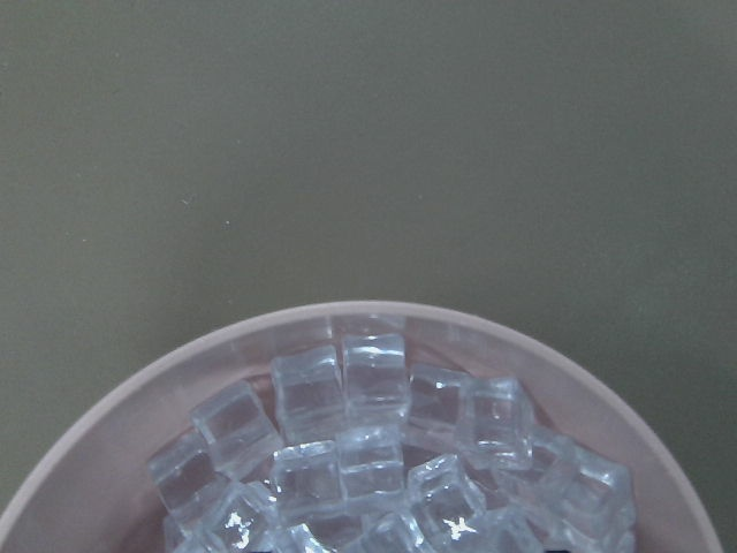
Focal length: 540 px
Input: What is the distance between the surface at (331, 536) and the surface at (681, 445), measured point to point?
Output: approx. 16.9 cm
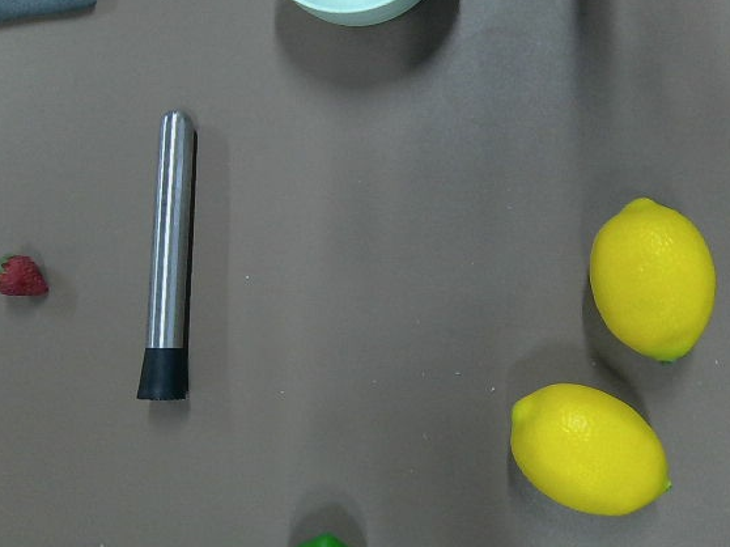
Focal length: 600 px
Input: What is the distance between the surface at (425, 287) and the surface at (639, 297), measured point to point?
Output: approx. 13.4 cm
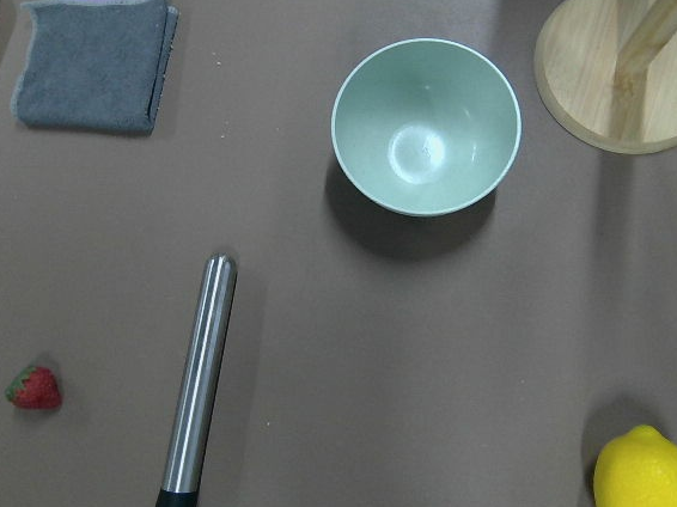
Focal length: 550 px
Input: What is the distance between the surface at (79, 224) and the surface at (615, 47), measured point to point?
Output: approx. 45.8 cm
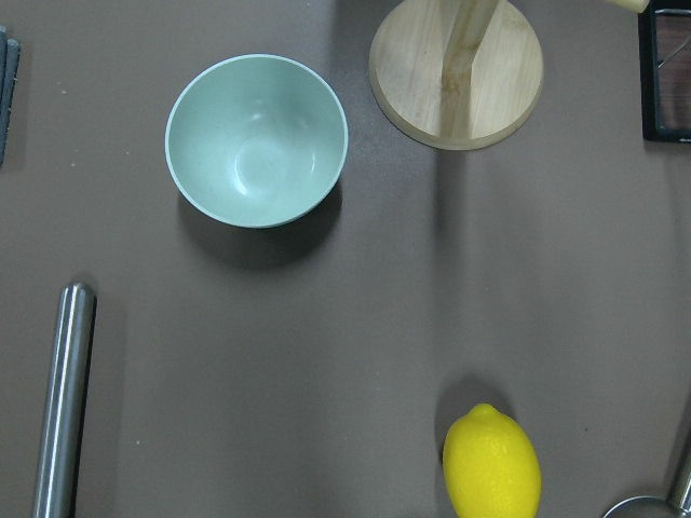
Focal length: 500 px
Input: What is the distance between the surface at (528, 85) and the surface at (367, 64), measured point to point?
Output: approx. 13.8 cm
